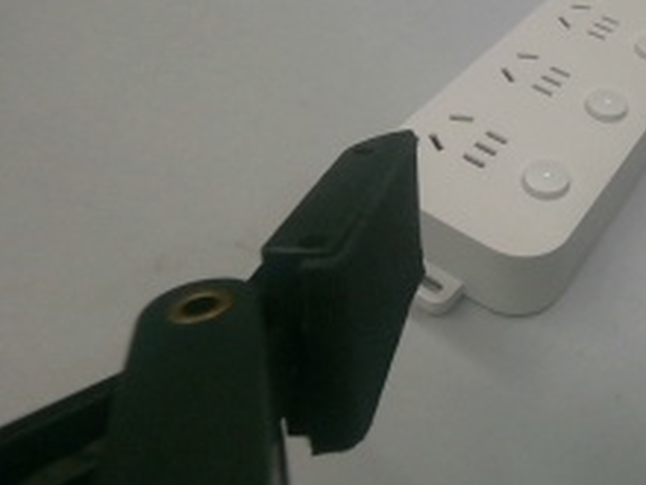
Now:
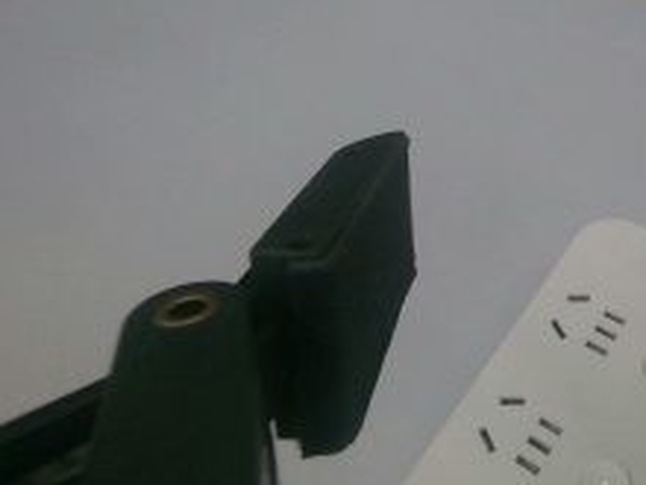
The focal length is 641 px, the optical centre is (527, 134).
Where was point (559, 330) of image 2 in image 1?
out of view
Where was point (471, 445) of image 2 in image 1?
[553, 22]
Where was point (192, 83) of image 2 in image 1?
out of view
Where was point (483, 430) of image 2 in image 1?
[560, 17]
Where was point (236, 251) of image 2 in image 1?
out of view
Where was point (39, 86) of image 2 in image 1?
out of view
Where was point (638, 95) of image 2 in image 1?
out of view
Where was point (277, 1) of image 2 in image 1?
out of view
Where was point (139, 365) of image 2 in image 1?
on the gripper
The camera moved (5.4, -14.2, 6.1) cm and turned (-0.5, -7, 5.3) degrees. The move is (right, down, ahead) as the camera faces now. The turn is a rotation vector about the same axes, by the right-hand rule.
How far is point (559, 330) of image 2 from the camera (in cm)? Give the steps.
Match in image 1: out of view, so can't triangulate
Depth ≈ 21.4 cm
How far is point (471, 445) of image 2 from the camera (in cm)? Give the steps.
Match in image 1: (553, 22)
Lens distortion: small
Corrected for the turn = (553, 22) rotated by (0.5, 7, -5.3) degrees = (621, 9)
Parallax in y = 9 − 445 = -436 px
Pixels from centre = 9 − 134 = -125 px
Depth = (focal length × move down − pixels from centre × move ahead) ÷ parallax = (641 × (-14.2) − (-125) × 6.1) ÷ (-436) = (-9102.2 − (-762.5)) ÷ (-436) = -8339.7 ÷ (-436) = 19.1 cm
